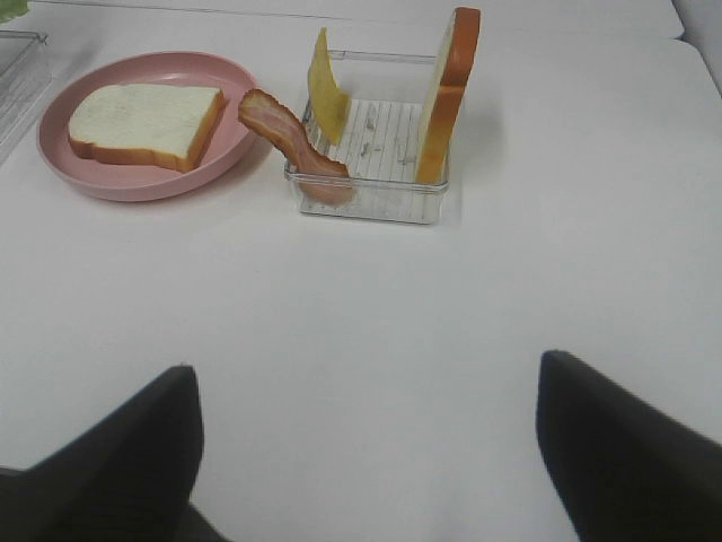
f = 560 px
- Estimate depth: the point at (306, 228). Tell me briefly.
- Somewhere near 18.8 in.
- What's the 3D distance the point at (575, 194) to the point at (86, 469)? Tell me briefly.
- Around 19.0 in, point to point.
- Please report the distance between the lens and the point at (642, 264). Tell me briefly.
- Depth: 17.6 in.
- Along the viewing direction, how far away is the point at (505, 396)? Tell me briefly.
- 14.8 in, roughly.
- Looking at this photo, what's the depth of the point at (337, 518)? Answer in a sentence.
- It's about 13.0 in away.
- Work out how far the point at (505, 396) is from the point at (306, 228). Tell me briefly.
- 8.3 in or so.
- Can you see whether the point at (575, 194) or the point at (86, 469) is farther from the camera? Answer in a sentence.
- My answer is the point at (575, 194).
- How far does the point at (658, 29) lie from the point of view of this shot? Answer in a sentence.
- I'd estimate 26.3 in.
